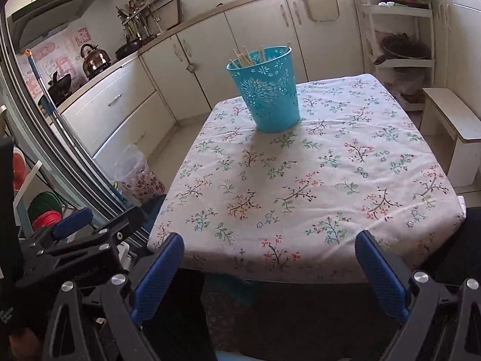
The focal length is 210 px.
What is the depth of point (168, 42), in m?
1.10
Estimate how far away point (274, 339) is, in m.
0.50
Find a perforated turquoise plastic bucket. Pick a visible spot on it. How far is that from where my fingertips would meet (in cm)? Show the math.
Where the fingertips would meet: pixel (271, 233), depth ~ 12.9 cm
Perforated turquoise plastic bucket: pixel (271, 96), depth ~ 38.0 cm
Forward = object depth - fingertip depth = 38.0 - 12.9 = 25.1 cm
Right of the fingertips ~ 0.2 cm
Down from the fingertips ~ -18.5 cm
Distance = sqrt(forward**2 + right**2 + down**2) = sqrt(25.1**2 + 0.2**2 + (-18.5)**2) = 31.2 cm
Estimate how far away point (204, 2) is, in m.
1.27
